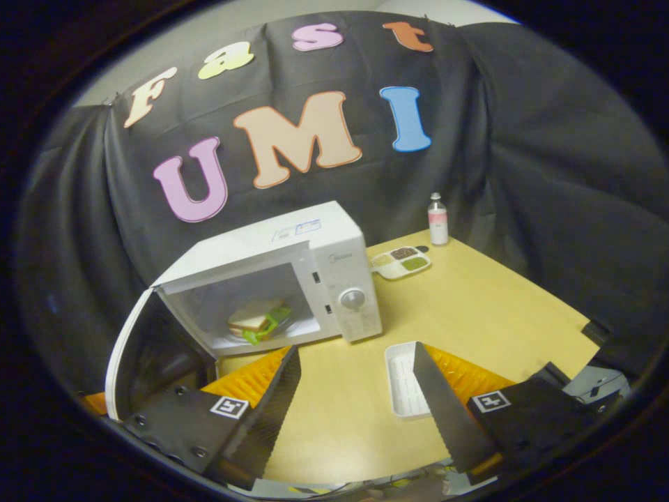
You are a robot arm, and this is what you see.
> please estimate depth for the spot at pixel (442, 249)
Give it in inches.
~26.4 inches
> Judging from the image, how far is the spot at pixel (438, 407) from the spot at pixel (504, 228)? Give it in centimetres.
~102.9 centimetres
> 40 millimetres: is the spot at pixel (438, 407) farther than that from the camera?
yes
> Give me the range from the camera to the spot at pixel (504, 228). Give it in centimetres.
~79.3 centimetres
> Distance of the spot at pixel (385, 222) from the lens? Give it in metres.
~0.806 metres
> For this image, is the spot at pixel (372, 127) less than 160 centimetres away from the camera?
yes
